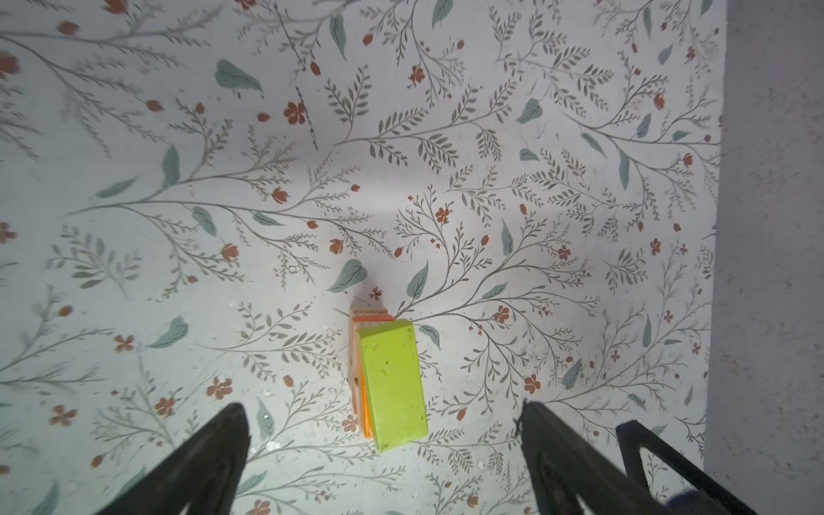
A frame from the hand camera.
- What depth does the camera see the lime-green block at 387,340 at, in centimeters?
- 15.5 centimeters.
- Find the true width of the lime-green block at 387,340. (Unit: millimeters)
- 30 millimeters.
